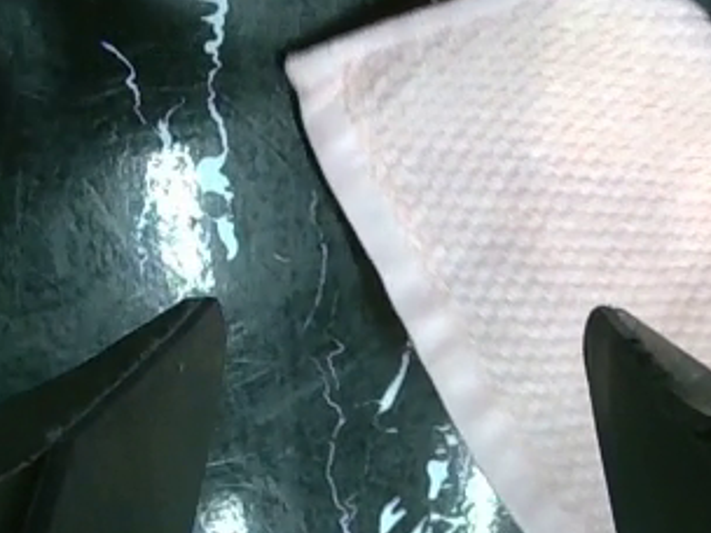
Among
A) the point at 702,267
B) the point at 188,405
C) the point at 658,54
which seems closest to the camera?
the point at 188,405

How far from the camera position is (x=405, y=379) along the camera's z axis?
25.9 cm

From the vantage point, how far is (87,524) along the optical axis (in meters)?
0.093

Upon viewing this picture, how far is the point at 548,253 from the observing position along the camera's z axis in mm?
229

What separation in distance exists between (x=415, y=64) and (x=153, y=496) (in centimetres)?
13.0

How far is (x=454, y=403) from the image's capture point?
0.225 meters

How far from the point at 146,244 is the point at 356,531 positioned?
114 mm

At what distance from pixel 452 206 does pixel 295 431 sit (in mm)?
77

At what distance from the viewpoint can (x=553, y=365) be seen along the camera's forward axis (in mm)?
231

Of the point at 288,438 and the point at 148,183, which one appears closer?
the point at 148,183

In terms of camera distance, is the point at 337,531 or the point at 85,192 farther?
the point at 337,531

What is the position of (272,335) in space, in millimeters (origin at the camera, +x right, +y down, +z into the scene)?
(-21, 17, 236)

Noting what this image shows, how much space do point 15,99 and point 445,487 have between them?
0.553 feet

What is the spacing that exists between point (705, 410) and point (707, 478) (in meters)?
0.010

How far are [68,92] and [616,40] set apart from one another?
0.131 meters

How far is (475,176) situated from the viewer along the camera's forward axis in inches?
8.64

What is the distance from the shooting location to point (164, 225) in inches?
8.37

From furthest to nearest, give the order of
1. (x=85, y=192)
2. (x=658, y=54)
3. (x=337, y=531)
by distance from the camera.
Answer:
(x=337, y=531), (x=658, y=54), (x=85, y=192)

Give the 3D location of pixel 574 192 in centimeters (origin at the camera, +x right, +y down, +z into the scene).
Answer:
(5.6, -1.9, 22.9)

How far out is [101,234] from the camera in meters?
0.208

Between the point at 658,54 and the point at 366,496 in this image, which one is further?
the point at 366,496

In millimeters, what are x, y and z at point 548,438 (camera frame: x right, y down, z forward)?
(49, 43, 230)

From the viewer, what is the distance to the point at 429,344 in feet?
0.730
